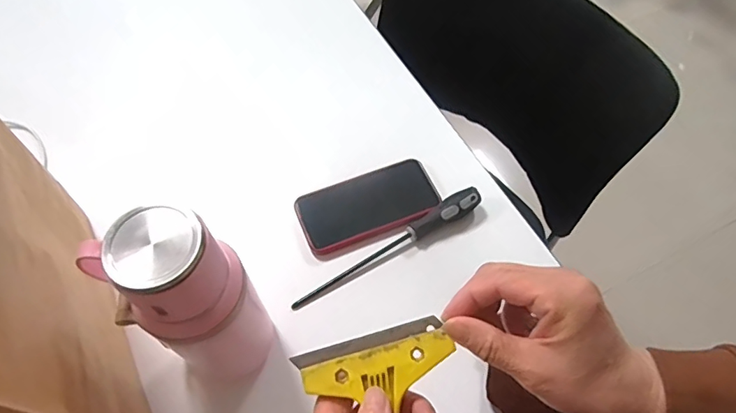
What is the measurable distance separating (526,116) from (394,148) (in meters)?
0.29

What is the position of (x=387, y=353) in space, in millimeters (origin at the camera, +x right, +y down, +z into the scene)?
(12, 94, 311)

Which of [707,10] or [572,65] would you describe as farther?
[707,10]

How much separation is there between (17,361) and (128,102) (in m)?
0.49

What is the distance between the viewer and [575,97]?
0.70 meters

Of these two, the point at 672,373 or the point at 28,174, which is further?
the point at 28,174

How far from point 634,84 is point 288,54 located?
1.556ft

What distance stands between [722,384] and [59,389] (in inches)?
15.18

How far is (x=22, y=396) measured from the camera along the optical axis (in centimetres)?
26.0

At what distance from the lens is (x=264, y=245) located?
552 mm

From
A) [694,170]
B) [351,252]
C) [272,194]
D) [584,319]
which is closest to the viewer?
[584,319]

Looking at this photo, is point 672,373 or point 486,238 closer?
point 672,373

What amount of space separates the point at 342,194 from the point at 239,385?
0.23 meters

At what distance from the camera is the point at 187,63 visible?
0.72m

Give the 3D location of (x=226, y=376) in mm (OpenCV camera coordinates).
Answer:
(-129, 155, 445)

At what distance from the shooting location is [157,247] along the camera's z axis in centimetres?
29.4

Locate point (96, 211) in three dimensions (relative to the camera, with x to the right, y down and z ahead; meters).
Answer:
(-0.312, 0.005, 0.558)

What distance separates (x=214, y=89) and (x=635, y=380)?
0.63 metres

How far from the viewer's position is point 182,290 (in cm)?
32.4

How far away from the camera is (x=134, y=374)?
0.46m

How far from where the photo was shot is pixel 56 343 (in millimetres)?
321

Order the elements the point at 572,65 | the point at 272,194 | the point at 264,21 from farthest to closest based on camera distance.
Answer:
the point at 264,21, the point at 572,65, the point at 272,194

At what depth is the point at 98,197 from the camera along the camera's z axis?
0.57 meters
